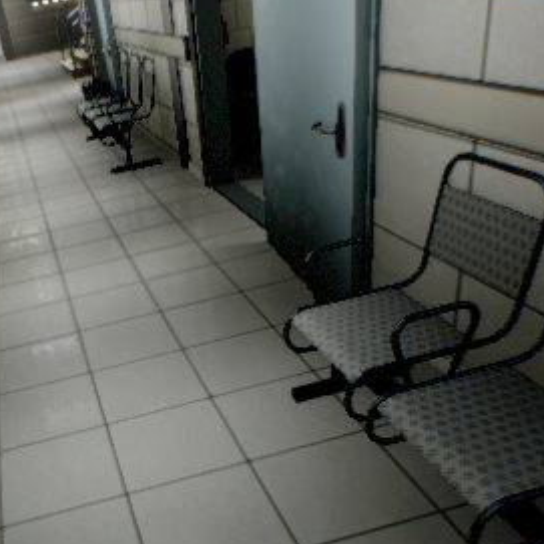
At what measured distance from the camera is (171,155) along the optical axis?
7145 millimetres

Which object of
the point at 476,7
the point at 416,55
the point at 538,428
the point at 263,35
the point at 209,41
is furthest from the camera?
the point at 209,41

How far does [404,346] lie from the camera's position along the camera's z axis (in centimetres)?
234

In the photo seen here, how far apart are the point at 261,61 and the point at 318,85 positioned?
90cm

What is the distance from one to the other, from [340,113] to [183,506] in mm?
1764

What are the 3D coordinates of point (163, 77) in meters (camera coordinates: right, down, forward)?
(-1.15, -1.90, 6.83)

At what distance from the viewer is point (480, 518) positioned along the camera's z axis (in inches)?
64.1

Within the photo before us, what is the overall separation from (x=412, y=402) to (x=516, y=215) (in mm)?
721

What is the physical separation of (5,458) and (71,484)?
398 millimetres

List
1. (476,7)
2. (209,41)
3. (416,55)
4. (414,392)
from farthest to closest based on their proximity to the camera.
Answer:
(209,41) > (416,55) > (476,7) > (414,392)

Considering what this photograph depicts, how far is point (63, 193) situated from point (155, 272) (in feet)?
8.30

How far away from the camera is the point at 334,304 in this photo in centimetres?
267

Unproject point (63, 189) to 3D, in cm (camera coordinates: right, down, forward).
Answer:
(-214, -82, 650)

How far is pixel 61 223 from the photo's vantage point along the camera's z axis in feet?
18.0

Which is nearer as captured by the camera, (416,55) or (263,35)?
(416,55)

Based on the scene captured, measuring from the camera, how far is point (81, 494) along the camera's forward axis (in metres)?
2.33

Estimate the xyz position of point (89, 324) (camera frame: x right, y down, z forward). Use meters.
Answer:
(-1.09, 0.31, 3.70)

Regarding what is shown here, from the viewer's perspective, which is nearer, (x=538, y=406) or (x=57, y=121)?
(x=538, y=406)

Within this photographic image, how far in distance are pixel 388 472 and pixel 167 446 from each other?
2.87ft

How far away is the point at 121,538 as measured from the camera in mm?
2115

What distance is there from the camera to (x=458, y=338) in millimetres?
2371

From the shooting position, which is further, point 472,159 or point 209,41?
point 209,41

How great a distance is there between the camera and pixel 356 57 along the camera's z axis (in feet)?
9.25
